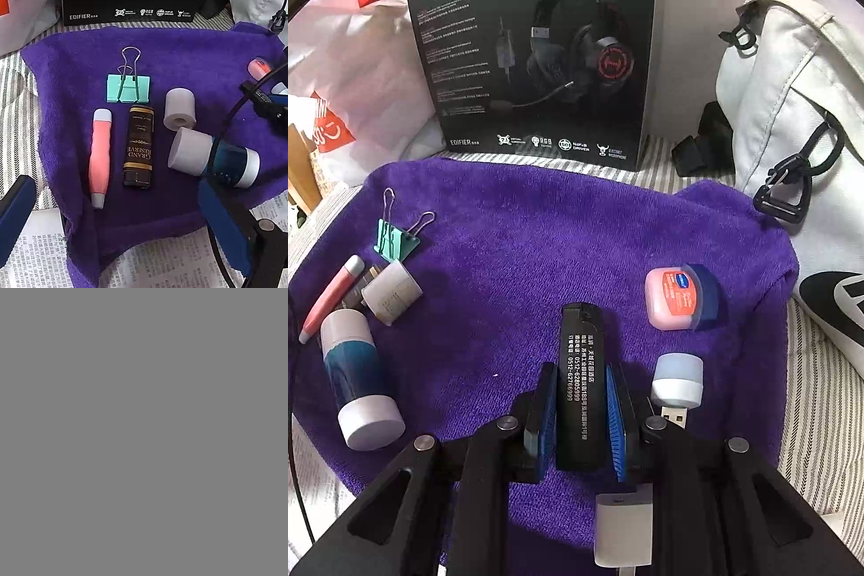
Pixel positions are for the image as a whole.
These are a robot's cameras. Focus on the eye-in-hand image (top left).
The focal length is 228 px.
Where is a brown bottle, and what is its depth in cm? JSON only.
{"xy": [139, 146], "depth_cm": 19.0}
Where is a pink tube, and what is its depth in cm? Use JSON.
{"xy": [101, 155], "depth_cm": 18.1}
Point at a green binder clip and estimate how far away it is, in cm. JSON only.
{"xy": [129, 89], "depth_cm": 22.2}
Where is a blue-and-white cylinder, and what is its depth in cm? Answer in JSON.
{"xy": [214, 161], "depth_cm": 16.4}
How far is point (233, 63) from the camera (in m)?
0.28
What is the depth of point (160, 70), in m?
0.26
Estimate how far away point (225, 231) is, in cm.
7.4
